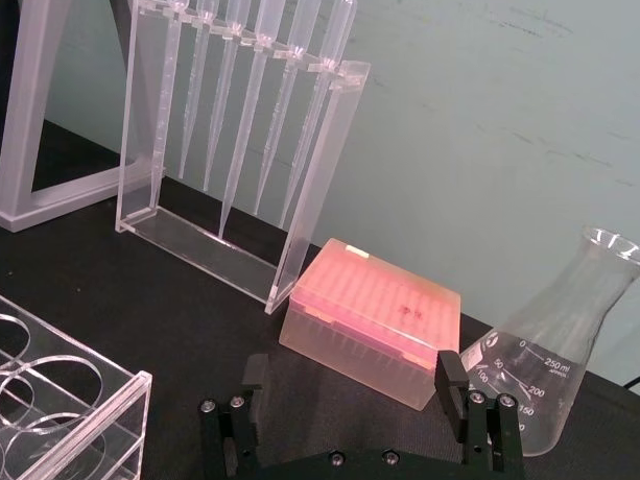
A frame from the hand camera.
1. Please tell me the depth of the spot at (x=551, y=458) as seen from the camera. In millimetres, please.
Roughly 289mm.
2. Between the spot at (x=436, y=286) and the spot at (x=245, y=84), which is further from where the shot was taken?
The spot at (x=245, y=84).
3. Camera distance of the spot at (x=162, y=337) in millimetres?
Roughly 277mm.
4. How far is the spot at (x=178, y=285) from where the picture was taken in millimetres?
Roughly 324mm.
